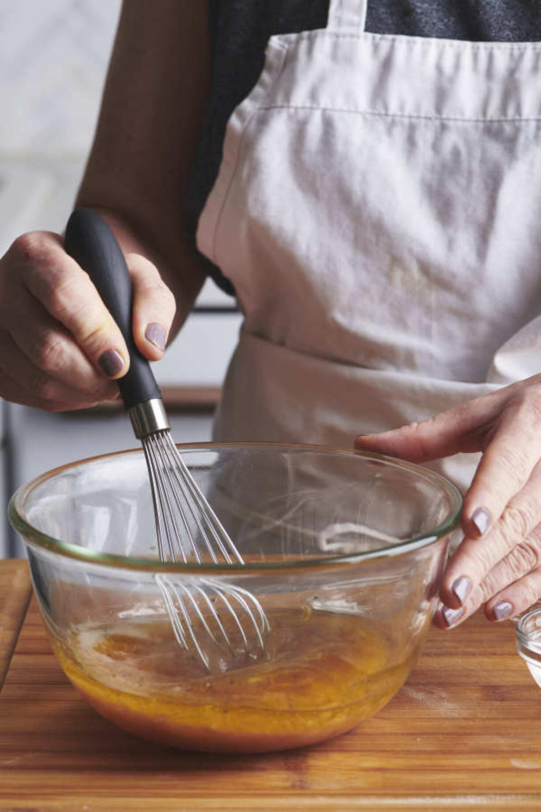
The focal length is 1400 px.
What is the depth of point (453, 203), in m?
0.990
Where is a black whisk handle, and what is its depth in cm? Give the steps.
Location: (113, 294)
Edges: (82, 208), (147, 400)
Span in the image = sqrt((147 - 82)^2 + (400 - 208)^2) = 203 px
True span: about 11.5 cm
Depth = focal length * true span / span in the image = 1400 * 11.5 / 203 = 79.3 cm
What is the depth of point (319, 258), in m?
1.015
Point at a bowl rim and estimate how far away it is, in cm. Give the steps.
Location: (225, 568)
Edges: (14, 526), (459, 507)
Span in the image = sqrt((459 - 14)^2 + (526 - 507)^2) = 445 px
True span: about 21.3 cm
Depth = focal length * true span / span in the image = 1400 * 21.3 / 445 = 67.0 cm
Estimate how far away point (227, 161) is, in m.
1.041
